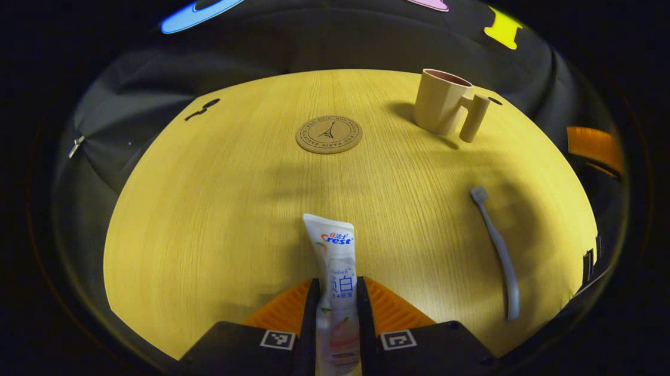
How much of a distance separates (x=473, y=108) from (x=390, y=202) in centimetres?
17.7

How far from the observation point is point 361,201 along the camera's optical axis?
0.187 meters

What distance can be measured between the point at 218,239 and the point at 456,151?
1.071ft

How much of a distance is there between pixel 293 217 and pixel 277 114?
0.224m

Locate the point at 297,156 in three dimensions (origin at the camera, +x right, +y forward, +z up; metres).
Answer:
(-0.046, 0.231, 0.044)

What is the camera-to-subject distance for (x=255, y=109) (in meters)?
0.324

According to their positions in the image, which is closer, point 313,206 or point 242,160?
point 313,206

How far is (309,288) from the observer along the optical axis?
11.6cm

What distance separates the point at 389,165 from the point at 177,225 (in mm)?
274

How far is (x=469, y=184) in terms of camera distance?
0.194 meters

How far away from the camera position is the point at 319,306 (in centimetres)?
10.6

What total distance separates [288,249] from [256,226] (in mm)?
44

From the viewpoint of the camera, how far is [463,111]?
0.686ft

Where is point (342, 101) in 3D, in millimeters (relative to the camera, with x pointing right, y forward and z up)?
(12, 320, 183)

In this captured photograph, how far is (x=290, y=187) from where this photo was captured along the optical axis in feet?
0.660

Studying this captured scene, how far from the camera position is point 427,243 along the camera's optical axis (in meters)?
0.155

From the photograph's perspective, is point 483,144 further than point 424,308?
Yes

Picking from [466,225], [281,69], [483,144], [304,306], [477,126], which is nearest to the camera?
[304,306]

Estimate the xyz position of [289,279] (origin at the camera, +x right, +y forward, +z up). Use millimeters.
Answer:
(-39, 141, -86)

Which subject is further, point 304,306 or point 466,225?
point 466,225

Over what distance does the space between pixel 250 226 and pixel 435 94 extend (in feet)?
0.955

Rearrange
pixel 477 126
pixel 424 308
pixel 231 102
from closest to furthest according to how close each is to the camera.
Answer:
pixel 424 308
pixel 477 126
pixel 231 102

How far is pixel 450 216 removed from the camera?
0.170 m
